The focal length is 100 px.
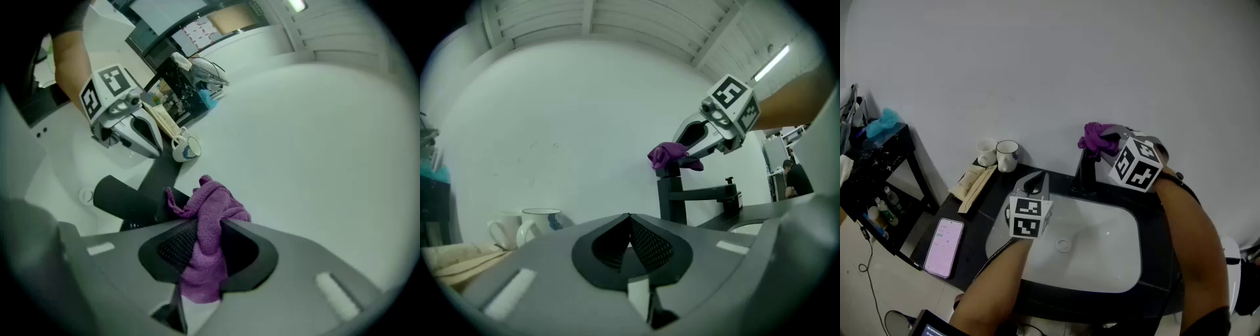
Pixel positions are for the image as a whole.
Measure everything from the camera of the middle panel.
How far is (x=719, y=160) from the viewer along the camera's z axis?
375mm

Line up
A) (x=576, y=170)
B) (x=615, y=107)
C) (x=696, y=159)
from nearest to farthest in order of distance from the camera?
(x=696, y=159)
(x=576, y=170)
(x=615, y=107)

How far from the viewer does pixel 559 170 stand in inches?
8.20

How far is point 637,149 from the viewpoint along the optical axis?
277 mm

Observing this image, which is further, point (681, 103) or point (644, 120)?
point (681, 103)

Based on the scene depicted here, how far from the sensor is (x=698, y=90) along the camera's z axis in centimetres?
56.1

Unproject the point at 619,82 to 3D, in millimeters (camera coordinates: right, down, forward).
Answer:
(-46, -370, 356)

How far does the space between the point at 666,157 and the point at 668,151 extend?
1.2 centimetres

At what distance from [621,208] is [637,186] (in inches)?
2.70

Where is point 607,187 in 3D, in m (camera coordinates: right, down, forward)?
(-0.055, 0.048, 0.230)

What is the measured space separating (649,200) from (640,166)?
9.6 centimetres

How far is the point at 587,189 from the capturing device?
216 millimetres

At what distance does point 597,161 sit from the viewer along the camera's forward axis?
23.9 cm

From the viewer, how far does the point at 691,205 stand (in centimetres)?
27.5

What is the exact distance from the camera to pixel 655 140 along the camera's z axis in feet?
0.991

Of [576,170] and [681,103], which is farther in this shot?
[681,103]

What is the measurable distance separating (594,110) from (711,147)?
0.325 metres
